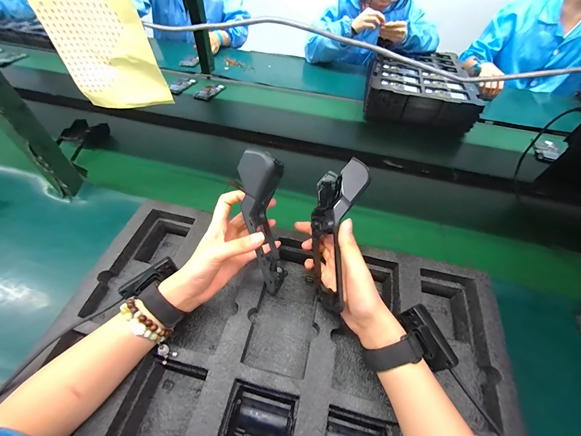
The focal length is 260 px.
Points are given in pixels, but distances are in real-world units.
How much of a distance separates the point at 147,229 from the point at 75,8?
0.995 feet

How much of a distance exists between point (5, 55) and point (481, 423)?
73.08 inches

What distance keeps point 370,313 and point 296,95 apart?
85.2cm

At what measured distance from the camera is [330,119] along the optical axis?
89.2 centimetres

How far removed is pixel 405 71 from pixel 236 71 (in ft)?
2.12

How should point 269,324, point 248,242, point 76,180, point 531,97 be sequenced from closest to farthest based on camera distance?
point 248,242, point 269,324, point 76,180, point 531,97

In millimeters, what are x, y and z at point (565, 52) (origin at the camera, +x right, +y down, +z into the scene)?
(1070, -644, 993)

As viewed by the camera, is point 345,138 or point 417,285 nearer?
point 417,285

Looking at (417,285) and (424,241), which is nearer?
(417,285)

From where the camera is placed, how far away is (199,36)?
88.1 centimetres

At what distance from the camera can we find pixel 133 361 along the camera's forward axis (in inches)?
11.69

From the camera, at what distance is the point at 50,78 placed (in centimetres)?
118.2

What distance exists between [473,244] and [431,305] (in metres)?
0.18

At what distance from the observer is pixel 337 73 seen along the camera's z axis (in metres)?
1.13

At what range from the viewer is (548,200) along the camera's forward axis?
0.60 metres

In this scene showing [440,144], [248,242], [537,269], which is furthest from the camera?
[440,144]

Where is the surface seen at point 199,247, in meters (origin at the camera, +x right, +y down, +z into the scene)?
(-0.112, 0.036, 0.316)

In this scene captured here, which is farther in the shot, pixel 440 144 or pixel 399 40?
pixel 399 40

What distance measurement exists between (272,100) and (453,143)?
2.073 feet

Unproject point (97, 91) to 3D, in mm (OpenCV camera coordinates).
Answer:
(-277, -182, 365)

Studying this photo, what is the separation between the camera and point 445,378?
341mm

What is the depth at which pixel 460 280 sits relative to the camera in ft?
1.35

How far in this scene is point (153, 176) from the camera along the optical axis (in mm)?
635
